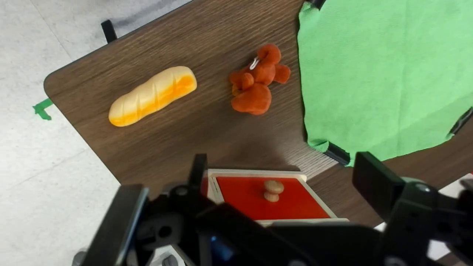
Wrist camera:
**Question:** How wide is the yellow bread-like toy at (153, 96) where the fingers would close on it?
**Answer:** 32mm.

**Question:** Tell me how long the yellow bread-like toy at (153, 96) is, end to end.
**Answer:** 101mm.

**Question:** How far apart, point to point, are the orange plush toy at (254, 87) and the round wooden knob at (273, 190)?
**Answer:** 119mm.

